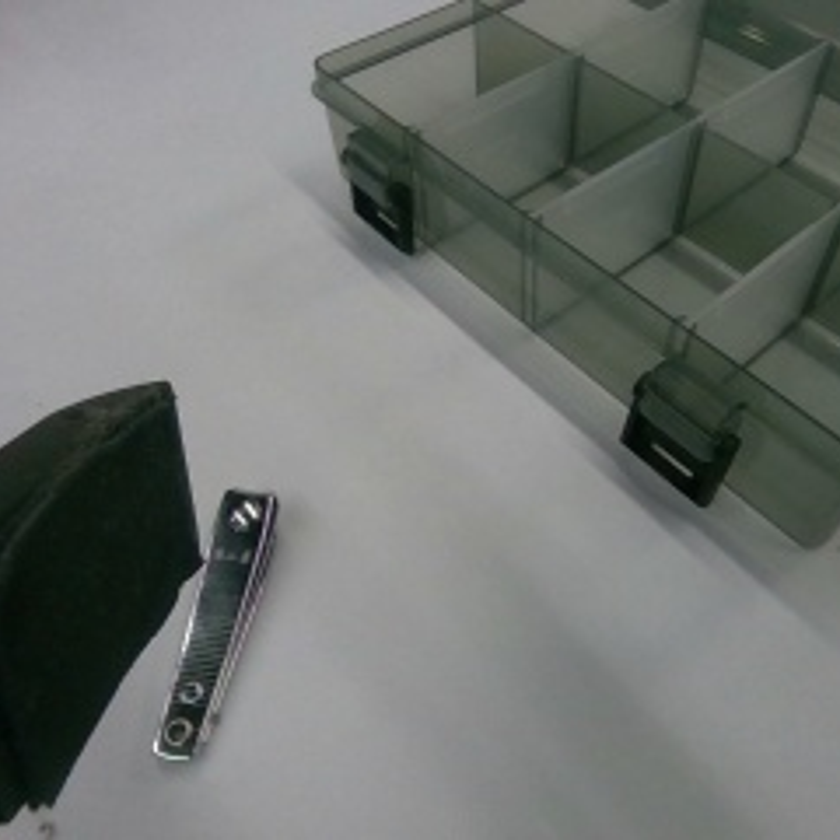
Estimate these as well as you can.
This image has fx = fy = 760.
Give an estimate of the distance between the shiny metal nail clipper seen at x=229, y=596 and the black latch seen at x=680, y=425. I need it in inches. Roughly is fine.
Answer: 4
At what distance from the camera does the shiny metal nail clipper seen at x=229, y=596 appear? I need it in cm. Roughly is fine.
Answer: 16
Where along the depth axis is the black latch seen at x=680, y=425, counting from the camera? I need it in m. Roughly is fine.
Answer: 0.17
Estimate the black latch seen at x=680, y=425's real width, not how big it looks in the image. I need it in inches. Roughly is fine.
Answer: 1
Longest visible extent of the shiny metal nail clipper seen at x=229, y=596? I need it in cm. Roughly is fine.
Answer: 5
